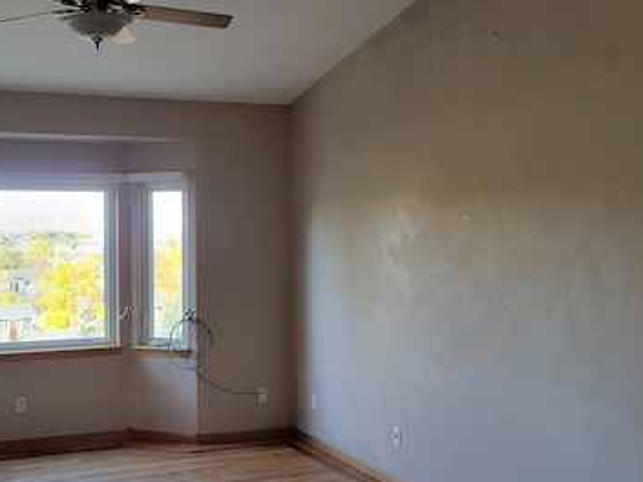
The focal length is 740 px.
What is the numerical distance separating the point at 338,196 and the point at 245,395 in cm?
172

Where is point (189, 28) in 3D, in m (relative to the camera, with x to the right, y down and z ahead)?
(-0.77, -1.24, 4.22)

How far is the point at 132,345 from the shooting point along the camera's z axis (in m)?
5.61

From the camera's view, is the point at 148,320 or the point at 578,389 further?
the point at 148,320

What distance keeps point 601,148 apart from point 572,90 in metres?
0.31

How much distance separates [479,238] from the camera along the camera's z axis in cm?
386

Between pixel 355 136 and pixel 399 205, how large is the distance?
0.69m

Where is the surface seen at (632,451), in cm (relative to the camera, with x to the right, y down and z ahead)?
(123, 84, 307)

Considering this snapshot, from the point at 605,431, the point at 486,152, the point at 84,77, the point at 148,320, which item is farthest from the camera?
the point at 148,320

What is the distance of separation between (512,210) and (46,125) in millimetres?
3181

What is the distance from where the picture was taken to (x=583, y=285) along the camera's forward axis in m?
3.29

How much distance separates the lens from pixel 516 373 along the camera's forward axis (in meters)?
3.64

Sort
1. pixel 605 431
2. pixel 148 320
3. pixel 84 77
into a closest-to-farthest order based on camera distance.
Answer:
pixel 605 431 < pixel 84 77 < pixel 148 320

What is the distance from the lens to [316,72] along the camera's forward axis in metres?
5.17

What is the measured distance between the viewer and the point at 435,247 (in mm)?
4162

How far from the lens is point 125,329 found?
18.4 ft

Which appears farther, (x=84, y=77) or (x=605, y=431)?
(x=84, y=77)

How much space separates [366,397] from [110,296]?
2146mm

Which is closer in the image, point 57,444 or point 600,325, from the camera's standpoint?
point 600,325

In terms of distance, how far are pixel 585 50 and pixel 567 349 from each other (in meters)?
1.30

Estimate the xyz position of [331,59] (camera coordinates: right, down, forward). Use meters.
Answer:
(0.06, -1.23, 4.99)

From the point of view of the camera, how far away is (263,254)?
5660 millimetres

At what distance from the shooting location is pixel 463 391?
398 centimetres
